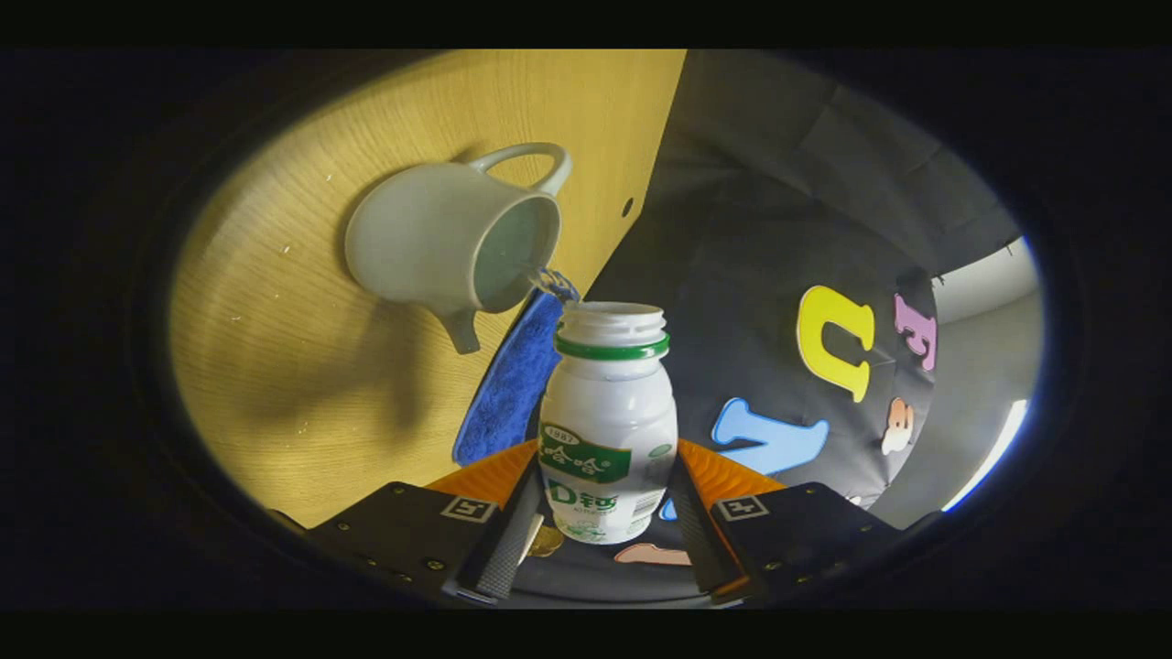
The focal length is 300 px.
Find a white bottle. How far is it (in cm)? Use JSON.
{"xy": [608, 404], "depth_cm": 9.9}
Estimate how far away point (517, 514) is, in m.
0.088
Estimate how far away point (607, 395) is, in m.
0.099
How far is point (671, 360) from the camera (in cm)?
55.7
